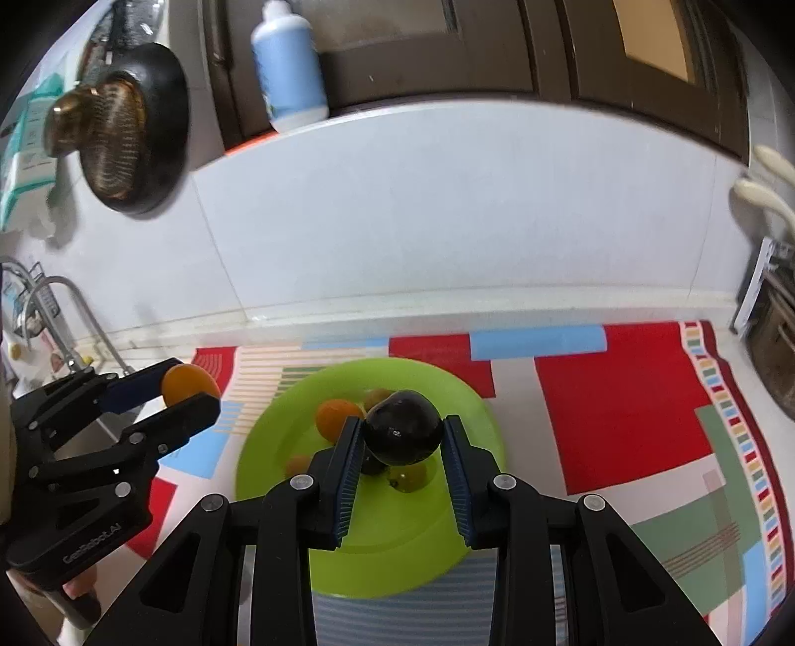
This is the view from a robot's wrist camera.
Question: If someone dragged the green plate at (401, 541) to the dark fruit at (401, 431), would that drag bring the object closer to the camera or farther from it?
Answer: closer

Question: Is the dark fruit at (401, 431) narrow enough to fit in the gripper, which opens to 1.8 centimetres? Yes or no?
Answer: no

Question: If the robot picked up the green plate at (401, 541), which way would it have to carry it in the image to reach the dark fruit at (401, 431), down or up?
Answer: up

